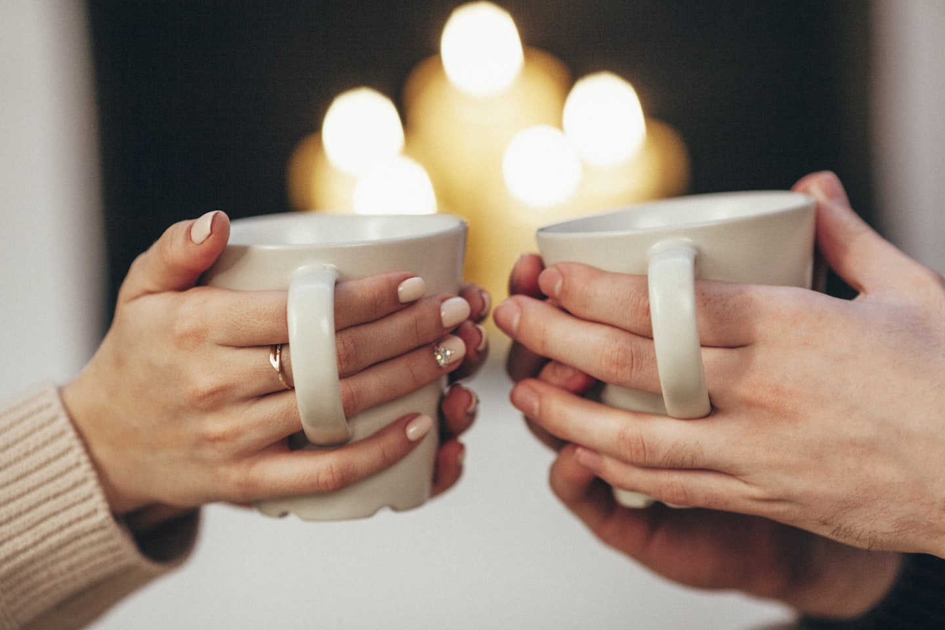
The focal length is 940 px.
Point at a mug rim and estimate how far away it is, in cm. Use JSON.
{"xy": [577, 228], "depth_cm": 33.0}
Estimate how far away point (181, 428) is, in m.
0.289
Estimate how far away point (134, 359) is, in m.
0.288
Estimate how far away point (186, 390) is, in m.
0.280
